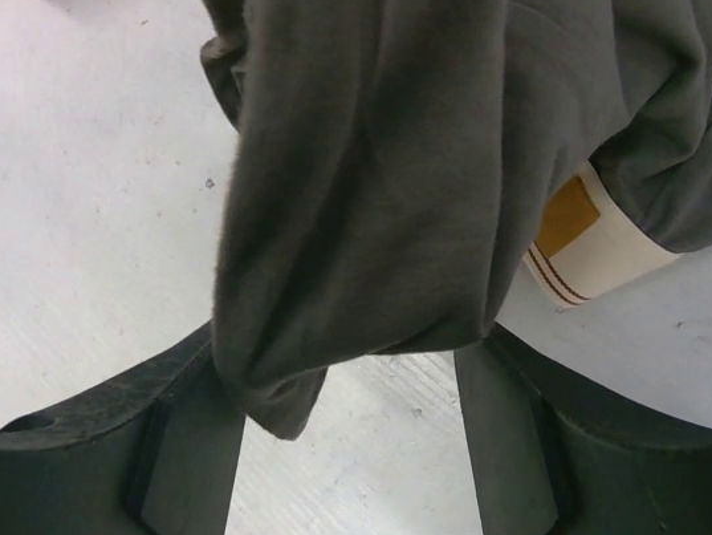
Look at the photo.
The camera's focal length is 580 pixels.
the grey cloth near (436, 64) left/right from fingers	Right: 1.3 centimeters
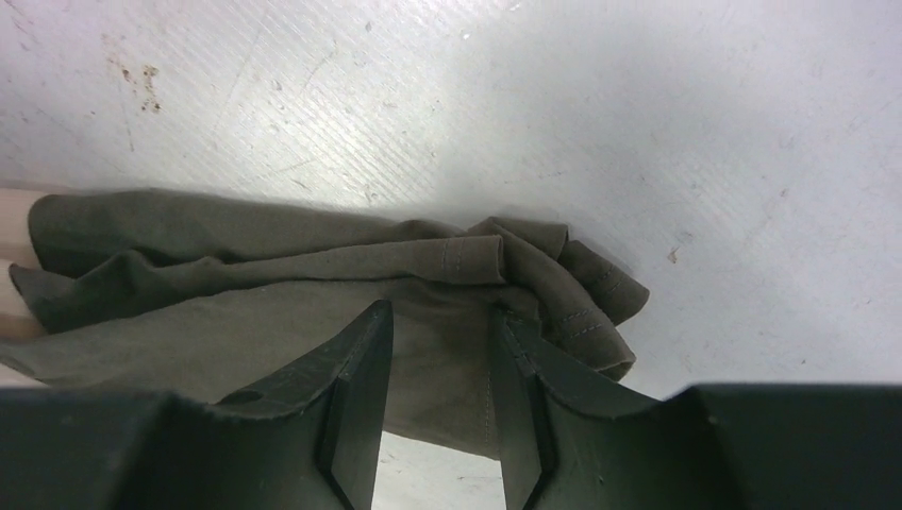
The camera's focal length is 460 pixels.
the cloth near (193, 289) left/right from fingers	Left: 8.9 centimeters
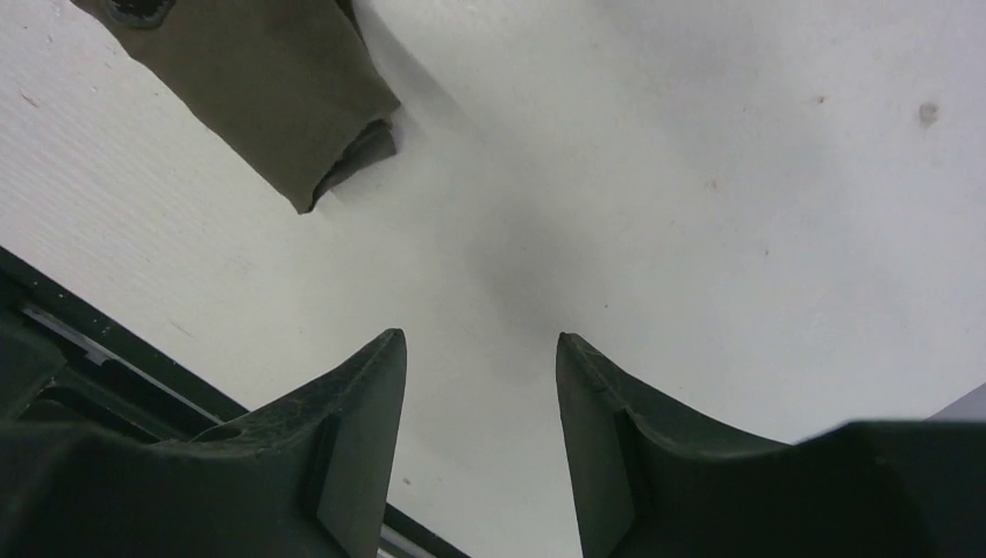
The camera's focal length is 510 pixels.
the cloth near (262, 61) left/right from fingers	Left: 6.2 centimeters
